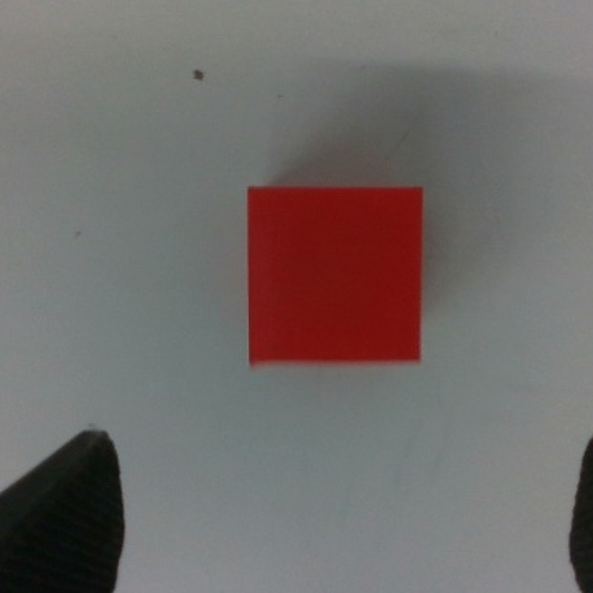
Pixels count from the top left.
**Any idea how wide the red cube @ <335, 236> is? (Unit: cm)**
approximately 4.8cm

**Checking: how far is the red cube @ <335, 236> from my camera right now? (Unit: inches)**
approximately 8.1in

